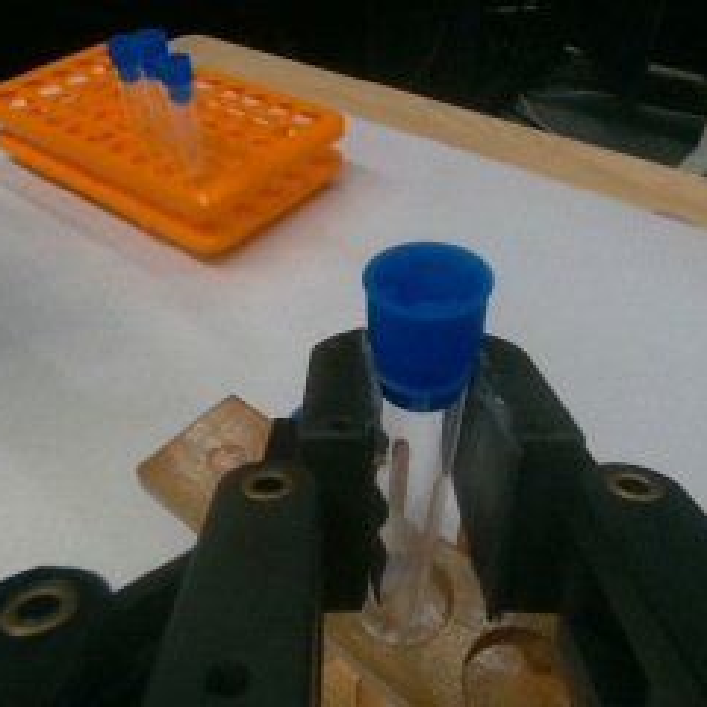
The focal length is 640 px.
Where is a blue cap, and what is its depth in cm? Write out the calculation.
Pixel: (425, 278)
Edges: (428, 243), (428, 410)
Apparent span = 410 − 243 = 167 px
Actual span ≈ 2.0 cm
Distance from the camera = focal length × actual span / apparent span = 640 × 2.0 / 167 = 7.7 cm
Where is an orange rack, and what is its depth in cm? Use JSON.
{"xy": [269, 134], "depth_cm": 38.3}
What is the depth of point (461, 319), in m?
0.067
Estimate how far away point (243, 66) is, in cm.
62.8
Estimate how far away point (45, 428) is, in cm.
28.9
